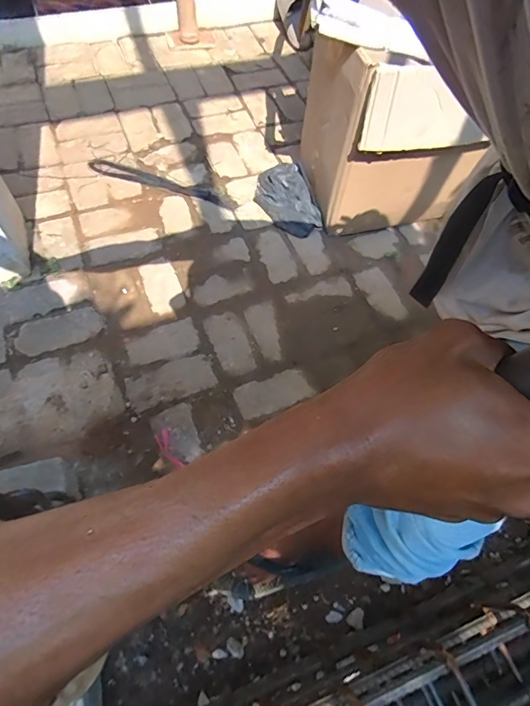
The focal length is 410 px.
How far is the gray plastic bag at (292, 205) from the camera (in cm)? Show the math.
Edges: (272, 167), (303, 238)
Real size ≈ 23.2 cm
Apparent size = √((303 - 272)² + (238 - 167)²) = 77 px
Distance from the camera = focal length · real size / apparent size = 410 · 23.2 / 77 = 123.5 cm
